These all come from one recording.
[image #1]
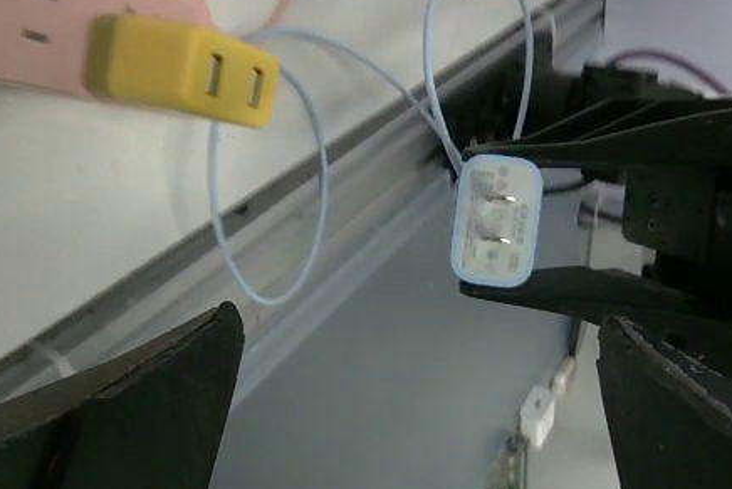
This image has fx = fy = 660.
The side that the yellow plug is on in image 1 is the left.
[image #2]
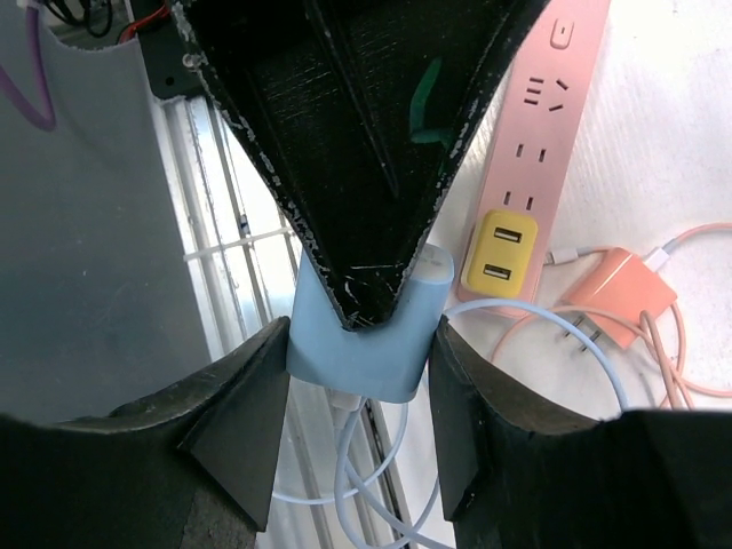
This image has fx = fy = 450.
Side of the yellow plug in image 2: right.
